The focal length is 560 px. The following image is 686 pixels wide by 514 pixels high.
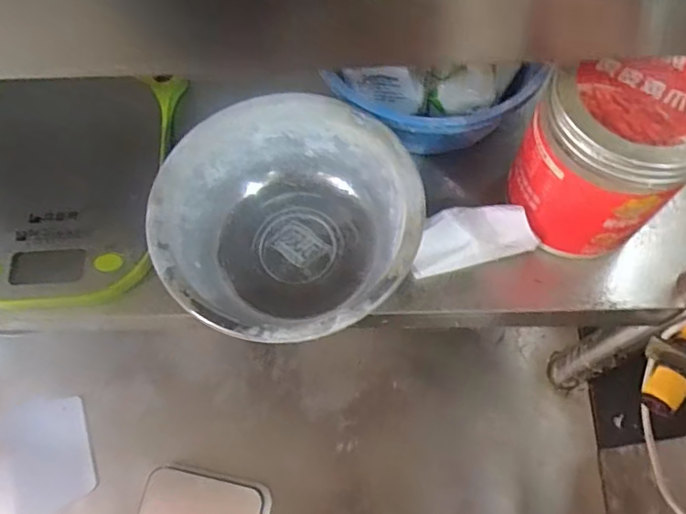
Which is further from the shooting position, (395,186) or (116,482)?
(116,482)

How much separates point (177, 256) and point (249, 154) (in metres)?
0.095

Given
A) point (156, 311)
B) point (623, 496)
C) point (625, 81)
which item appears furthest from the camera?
point (156, 311)

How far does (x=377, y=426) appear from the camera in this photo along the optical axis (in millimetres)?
634

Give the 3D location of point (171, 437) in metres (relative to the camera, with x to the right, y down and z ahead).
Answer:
(-0.189, 0.199, 0.616)

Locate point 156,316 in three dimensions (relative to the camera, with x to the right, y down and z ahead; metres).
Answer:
(-0.235, 0.076, 0.707)

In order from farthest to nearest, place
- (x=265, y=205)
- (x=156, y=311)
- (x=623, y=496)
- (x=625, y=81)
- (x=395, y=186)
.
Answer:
(x=156, y=311) > (x=623, y=496) > (x=265, y=205) > (x=395, y=186) > (x=625, y=81)

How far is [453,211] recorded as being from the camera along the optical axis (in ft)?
1.232

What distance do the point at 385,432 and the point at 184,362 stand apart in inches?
9.60

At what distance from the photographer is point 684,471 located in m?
0.439

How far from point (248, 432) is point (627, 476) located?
1.291 feet

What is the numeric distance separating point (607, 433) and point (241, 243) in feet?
1.569

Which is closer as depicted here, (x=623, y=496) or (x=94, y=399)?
(x=623, y=496)

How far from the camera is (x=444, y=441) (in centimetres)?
63.2

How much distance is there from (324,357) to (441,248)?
1.060ft

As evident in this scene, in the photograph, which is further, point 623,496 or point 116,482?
point 116,482

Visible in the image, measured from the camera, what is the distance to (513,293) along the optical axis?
0.398m

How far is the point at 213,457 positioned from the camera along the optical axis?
2.033 ft

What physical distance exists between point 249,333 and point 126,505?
439 millimetres

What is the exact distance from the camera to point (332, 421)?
0.632m

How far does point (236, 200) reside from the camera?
15.46 inches

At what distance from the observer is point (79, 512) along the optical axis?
0.602 metres

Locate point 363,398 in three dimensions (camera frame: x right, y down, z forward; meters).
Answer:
(0.024, 0.163, 0.646)
